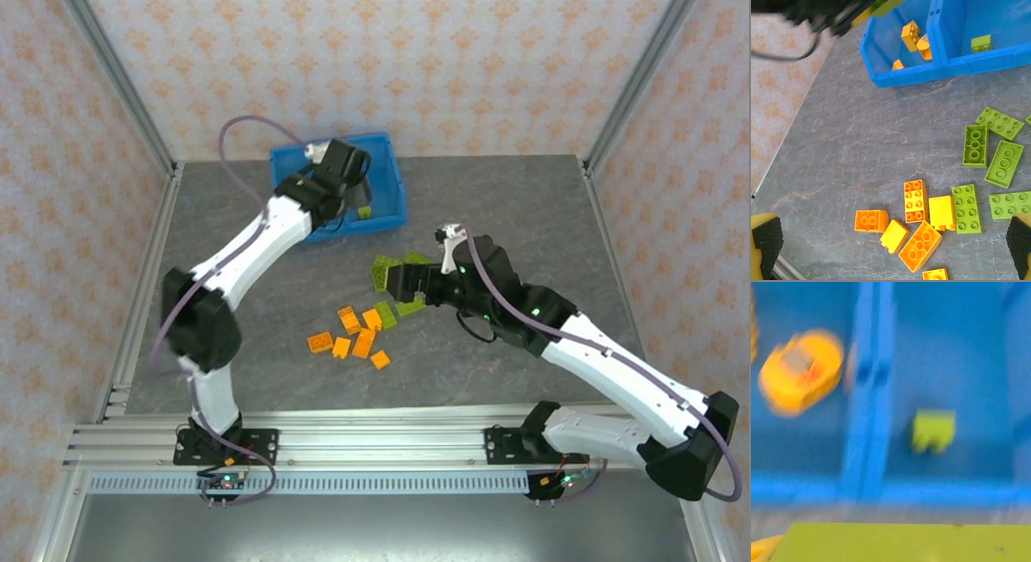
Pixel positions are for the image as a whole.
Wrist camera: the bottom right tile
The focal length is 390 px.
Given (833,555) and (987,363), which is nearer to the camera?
(833,555)

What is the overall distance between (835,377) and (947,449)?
111 millimetres

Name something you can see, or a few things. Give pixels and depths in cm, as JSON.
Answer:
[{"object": "divider", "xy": [869, 327], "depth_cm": 22.9}, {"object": "green brick", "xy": [935, 558], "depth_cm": 8.0}]

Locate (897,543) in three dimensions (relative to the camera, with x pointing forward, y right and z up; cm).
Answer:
(8.4, 0.2, -2.6)

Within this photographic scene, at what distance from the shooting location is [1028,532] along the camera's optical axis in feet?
0.280

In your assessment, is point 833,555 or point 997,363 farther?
point 997,363

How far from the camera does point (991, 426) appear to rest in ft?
1.127

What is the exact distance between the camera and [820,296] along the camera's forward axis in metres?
0.352

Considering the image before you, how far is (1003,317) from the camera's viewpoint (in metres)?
0.378

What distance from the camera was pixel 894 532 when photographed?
8.8 cm

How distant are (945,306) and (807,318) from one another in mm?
130

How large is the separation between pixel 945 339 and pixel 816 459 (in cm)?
16.1

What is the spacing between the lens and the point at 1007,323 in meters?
0.371

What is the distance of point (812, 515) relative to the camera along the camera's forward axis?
302 mm

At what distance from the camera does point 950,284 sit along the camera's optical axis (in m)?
0.380

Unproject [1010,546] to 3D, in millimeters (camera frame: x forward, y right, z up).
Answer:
(81, 26, -27)

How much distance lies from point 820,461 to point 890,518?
0.234 feet

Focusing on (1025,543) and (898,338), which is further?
(898,338)
